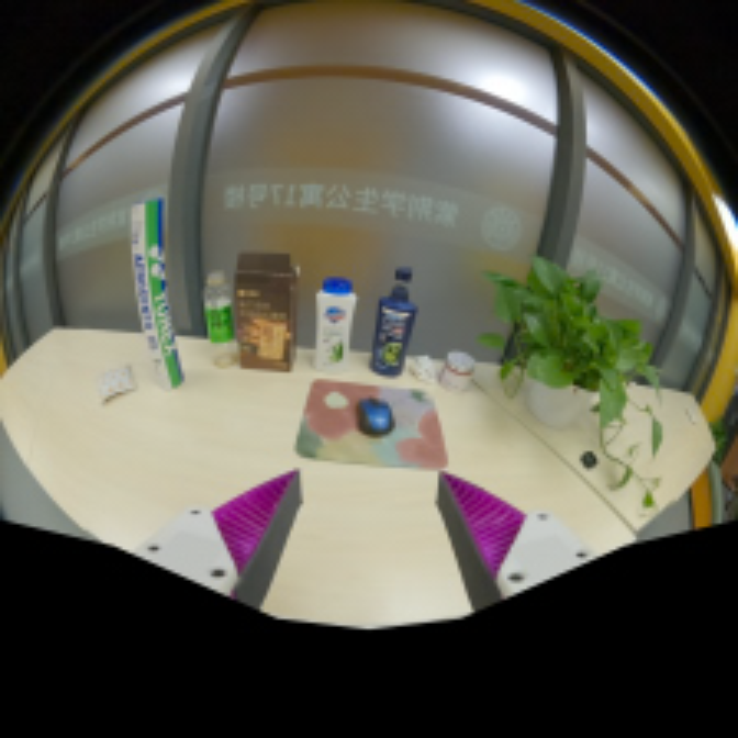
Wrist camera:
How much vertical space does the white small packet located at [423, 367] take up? approximately 33 mm
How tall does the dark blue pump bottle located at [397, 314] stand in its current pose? approximately 185 mm
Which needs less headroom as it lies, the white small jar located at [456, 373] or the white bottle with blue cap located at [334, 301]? the white small jar
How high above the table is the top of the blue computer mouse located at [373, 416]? approximately 40 mm
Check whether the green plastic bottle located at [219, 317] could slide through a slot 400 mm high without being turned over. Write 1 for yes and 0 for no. 1
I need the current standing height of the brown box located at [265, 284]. approximately 244 mm
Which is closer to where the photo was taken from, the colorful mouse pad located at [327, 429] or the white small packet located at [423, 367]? the colorful mouse pad
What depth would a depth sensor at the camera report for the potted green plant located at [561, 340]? approximately 485 mm
